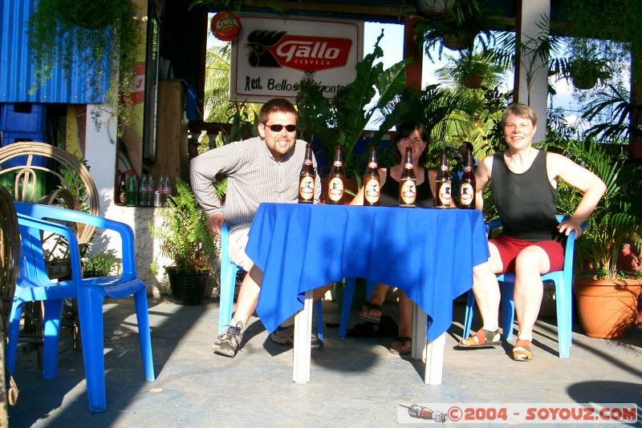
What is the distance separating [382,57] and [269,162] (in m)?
3.28

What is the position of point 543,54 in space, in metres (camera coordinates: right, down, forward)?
(2.10, -1.51, 7.01)

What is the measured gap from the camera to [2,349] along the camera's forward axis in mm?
2205

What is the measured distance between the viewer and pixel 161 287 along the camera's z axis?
22.2 ft

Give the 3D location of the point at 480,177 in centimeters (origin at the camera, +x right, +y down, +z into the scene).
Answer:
(106, -24, 496)

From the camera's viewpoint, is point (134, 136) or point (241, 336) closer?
point (241, 336)

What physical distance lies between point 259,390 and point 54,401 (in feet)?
3.01

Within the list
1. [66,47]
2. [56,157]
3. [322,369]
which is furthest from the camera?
[66,47]

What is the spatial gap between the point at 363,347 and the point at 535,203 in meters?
1.41

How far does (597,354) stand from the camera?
4648 mm

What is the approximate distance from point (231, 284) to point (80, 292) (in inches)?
61.5

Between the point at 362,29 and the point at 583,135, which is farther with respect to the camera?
the point at 362,29

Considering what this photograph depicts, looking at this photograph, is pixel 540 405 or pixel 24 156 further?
pixel 24 156

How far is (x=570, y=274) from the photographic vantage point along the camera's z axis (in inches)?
181

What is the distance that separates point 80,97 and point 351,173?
2598 millimetres

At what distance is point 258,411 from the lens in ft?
10.4

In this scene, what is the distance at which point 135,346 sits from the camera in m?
4.41

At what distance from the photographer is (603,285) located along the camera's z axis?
201 inches

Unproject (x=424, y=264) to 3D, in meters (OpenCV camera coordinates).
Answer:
(0.50, 0.24, 3.61)

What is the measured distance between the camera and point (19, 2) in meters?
6.69

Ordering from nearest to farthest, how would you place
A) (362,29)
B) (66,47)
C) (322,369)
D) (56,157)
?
(322,369), (56,157), (66,47), (362,29)

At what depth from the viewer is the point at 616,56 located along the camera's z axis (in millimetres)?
6699

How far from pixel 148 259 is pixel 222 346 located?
281 cm
